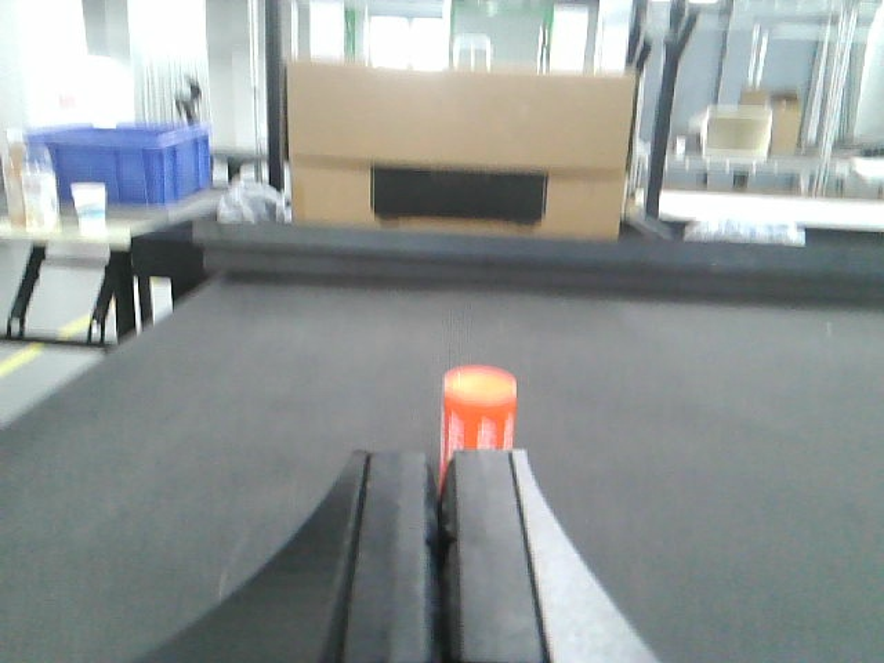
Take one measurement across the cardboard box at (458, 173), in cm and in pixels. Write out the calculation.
Physical span ≈ 20.9 cm
Edge pixels: (456, 231), (462, 72)
Span in pixels = √((462 - 456)² + (231 - 72)²) = 159 px
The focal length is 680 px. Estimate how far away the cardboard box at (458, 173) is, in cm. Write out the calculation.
Distance = focal length × physical span / span in pixels = 680 × 20.9 / 159 = 89.4 cm
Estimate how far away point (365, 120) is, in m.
0.906
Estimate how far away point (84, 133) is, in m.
1.745
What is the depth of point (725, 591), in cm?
36.7
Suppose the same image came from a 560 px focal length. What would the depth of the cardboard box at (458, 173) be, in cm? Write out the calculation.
Distance = focal length × physical span / span in pixels = 560 × 20.9 / 159 = 73.6 cm
